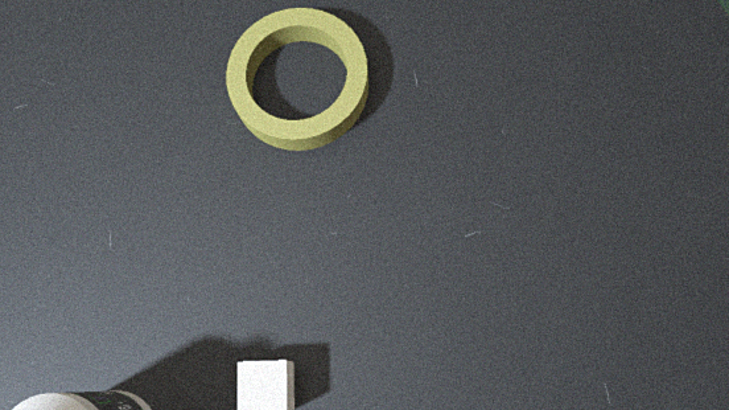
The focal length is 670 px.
The camera depth at the block located at [266, 386] is 427 millimetres.
From the viewpoint of this photo, point [565, 376] is 452 millimetres away.
Point [19, 396] has a depth from the camera of 465 millimetres.
Measured from the camera, point [402, 226] is 483 millimetres away.
The straight-line distance between the block located at [266, 386] and point [233, 77] is 226 millimetres.
From the lens, point [206, 339] is about 469 millimetres away.
The camera is separated from point [233, 77] by 494 millimetres.
